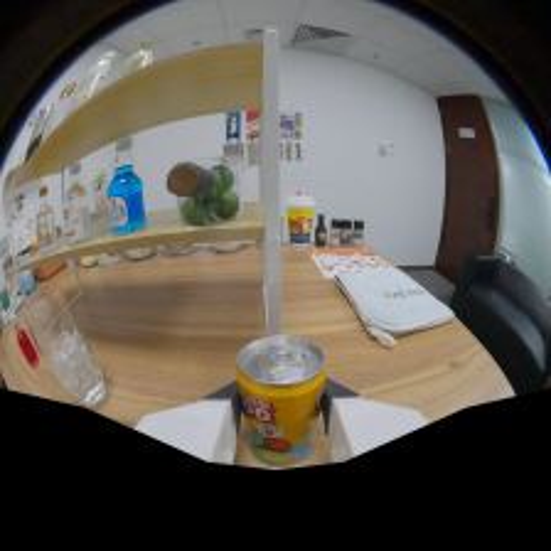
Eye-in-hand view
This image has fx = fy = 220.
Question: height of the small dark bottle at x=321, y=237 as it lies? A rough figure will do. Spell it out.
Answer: eighty-six millimetres

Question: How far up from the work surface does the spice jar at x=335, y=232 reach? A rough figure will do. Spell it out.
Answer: seventy-five millimetres

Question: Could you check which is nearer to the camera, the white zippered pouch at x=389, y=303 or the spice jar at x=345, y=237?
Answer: the white zippered pouch

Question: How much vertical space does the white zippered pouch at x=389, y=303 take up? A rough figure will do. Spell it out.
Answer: twenty millimetres

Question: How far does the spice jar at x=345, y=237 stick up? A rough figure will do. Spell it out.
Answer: seventy millimetres

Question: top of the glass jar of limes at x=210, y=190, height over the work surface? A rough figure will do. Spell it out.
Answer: two hundred ten millimetres

